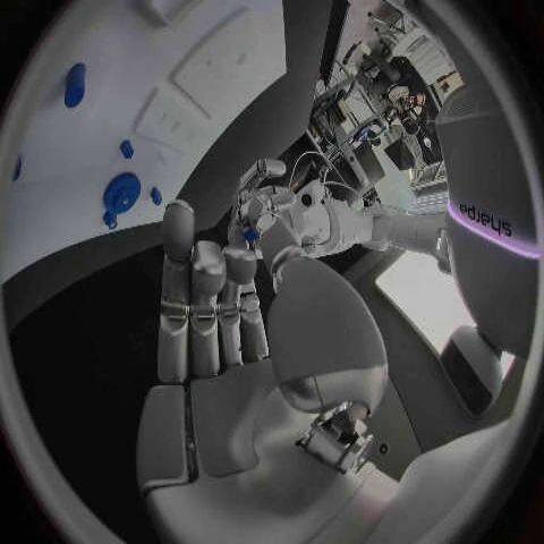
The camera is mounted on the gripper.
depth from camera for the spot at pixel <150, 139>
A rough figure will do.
14 cm.

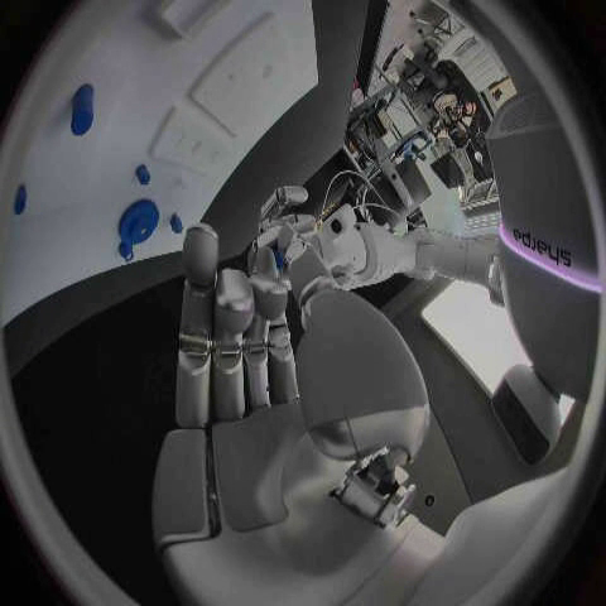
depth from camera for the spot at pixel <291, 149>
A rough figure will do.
35 cm.

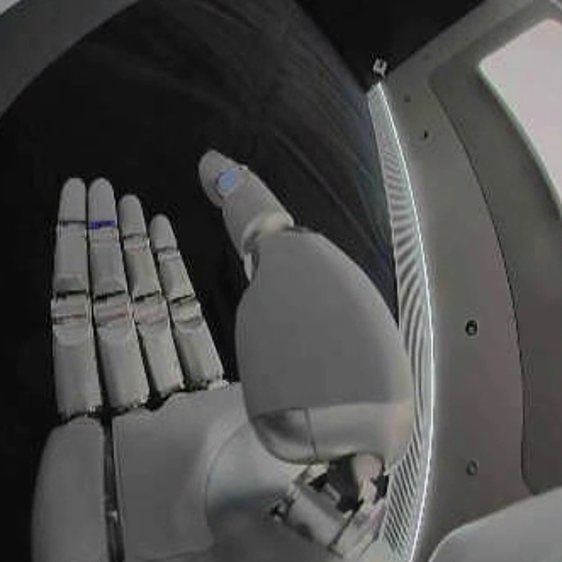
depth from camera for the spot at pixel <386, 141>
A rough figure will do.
212 cm.

